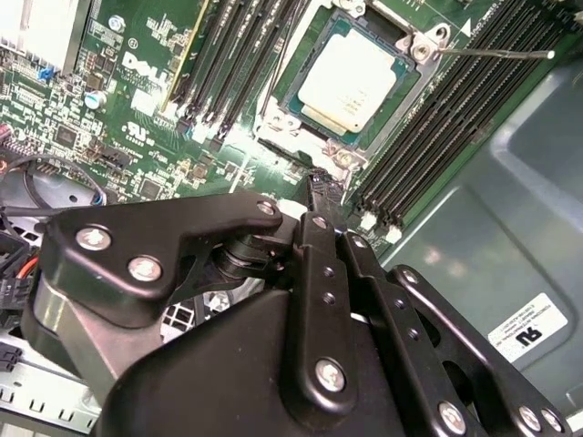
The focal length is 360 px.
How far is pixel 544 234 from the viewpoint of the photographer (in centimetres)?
15.4

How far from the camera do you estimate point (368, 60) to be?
0.187 meters

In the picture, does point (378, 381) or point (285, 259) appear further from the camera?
point (285, 259)

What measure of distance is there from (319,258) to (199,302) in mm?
140

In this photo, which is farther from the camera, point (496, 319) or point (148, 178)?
point (148, 178)

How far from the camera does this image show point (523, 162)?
188 mm

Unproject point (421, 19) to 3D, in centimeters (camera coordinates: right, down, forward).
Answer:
(6.7, -10.0, 18.3)

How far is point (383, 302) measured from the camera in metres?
0.094

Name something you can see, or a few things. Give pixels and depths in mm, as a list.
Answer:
- cpu cover (344, 82): 193 mm

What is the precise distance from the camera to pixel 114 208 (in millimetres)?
82

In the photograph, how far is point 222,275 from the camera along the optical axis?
0.112m

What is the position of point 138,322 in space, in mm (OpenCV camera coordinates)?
(-29, 21, 69)

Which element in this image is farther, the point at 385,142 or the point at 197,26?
the point at 385,142

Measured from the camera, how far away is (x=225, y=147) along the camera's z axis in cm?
22.2

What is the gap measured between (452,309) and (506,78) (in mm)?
148

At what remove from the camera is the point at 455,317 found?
4.41 inches

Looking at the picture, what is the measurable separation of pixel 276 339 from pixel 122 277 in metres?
0.033

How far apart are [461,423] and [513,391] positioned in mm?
34
